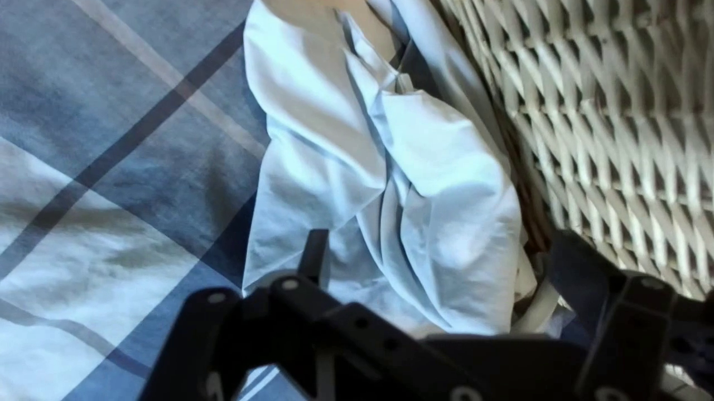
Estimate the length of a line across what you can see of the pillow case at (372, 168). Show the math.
Real size ≈ 15.7 cm
Edge pixels: (261, 168), (508, 169)
Size in the image = √((508 − 261)² + (169 − 168)²) = 247 px
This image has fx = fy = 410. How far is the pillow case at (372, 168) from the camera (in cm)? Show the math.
Depth = focal length × real size ÷ size in the image = 410 × 15.7 ÷ 247 = 26.1 cm
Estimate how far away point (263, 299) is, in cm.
11.5
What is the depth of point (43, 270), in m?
0.23
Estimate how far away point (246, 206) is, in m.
0.27
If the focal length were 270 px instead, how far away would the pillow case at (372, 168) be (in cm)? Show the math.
Depth = focal length × real size ÷ size in the image = 270 × 15.7 ÷ 247 = 17.2 cm
